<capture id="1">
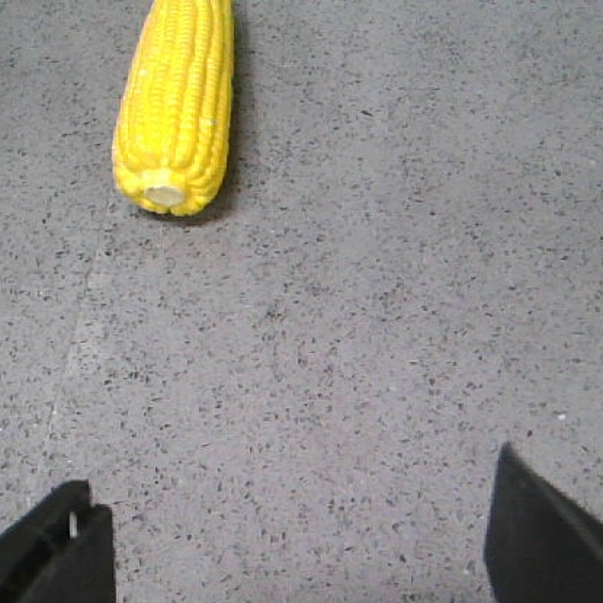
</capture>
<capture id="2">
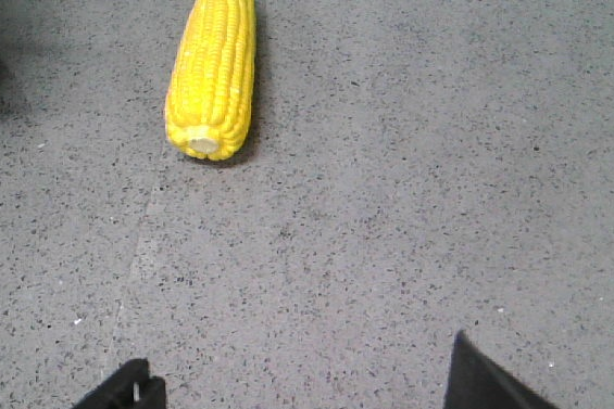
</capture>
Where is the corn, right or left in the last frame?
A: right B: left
B
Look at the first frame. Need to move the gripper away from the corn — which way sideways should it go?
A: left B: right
B
